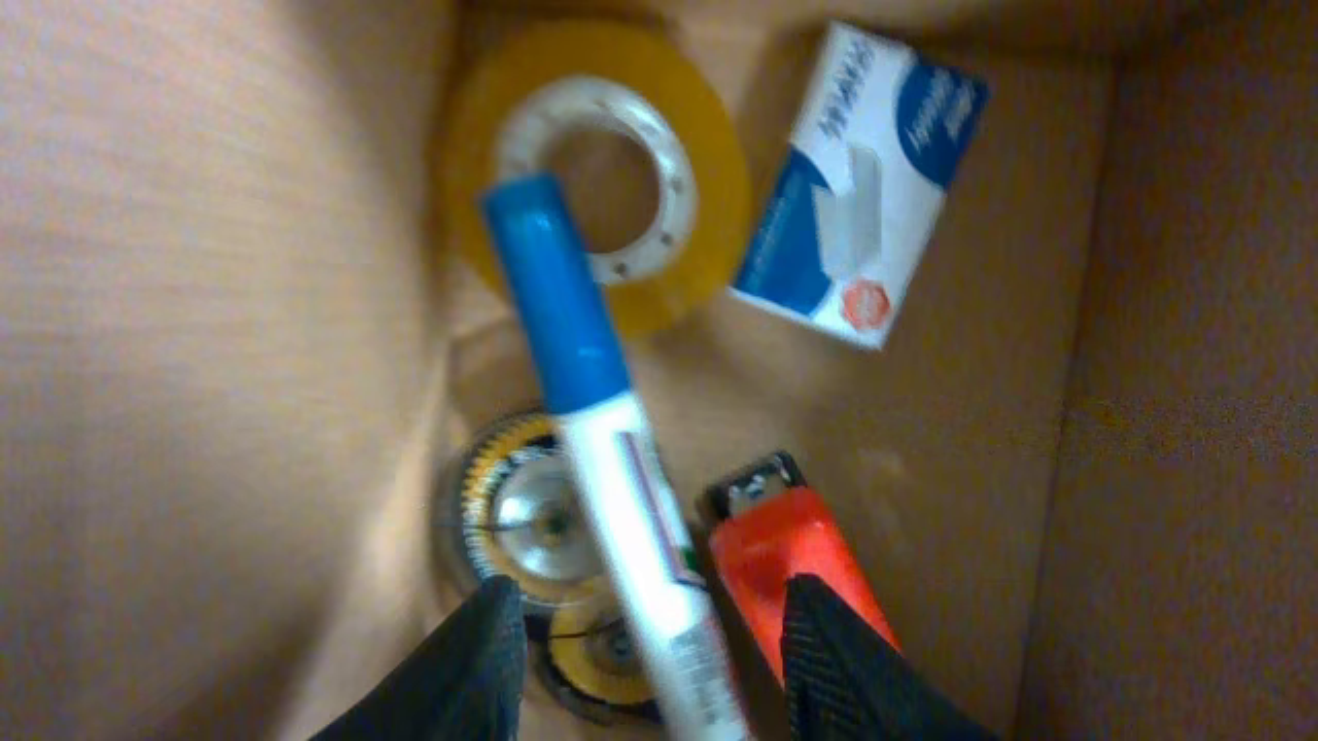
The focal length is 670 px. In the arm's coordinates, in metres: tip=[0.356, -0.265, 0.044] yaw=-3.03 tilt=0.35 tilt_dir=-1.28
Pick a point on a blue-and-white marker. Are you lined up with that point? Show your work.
Blue-and-white marker: at (629, 503)
Going straight down, the gripper lands at: (661, 558)
Offset right in the picture ≈ -0.006 m
Offset up in the picture ≈ 0.010 m
Picture right, in the arm's axes = (cos(yaw), sin(yaw)) = (cos(-3.03), sin(-3.03)) = (-0.994, -0.111)
Picture up, in the arm's axes = (-sin(yaw), cos(yaw)) = (0.111, -0.994)
Move = offset right * picture right + offset up * picture up = -0.006 * (-0.994, -0.111) + 0.010 * (0.111, -0.994) = (0.007, -0.009) m
New position = tip + move = (0.356, -0.265) + (0.007, -0.009) = (0.363, -0.274) m
Distance to move = sqrt(0.007^2 + (-0.009)^2) = 0.011 m
Lined up (within 0.02 m)? 0.011 < 0.02, so yes
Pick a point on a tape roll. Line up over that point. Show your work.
Tape roll: at (579, 75)
Going straight down, the gripper lands at: (661, 558)
Offset right in the picture ≈ -0.017 m
Offset up in the picture ≈ 0.084 m
Picture right, in the arm's axes = (cos(yaw), sin(yaw)) = (cos(-3.03), sin(-3.03)) = (-0.994, -0.111)
Picture up, in the arm's axes = (-sin(yaw), cos(yaw)) = (0.111, -0.994)
Move = offset right * picture right + offset up * picture up = -0.017 * (-0.994, -0.111) + 0.084 * (0.111, -0.994) = (0.026, -0.082) m
New position = tip + move = (0.356, -0.265) + (0.026, -0.082) = (0.382, -0.347) m
Distance to move = sqrt(0.026^2 + (-0.082)^2) = 0.086 m
Lined up before moving (within 0.02 m)? 0.086 >= 0.02, so no
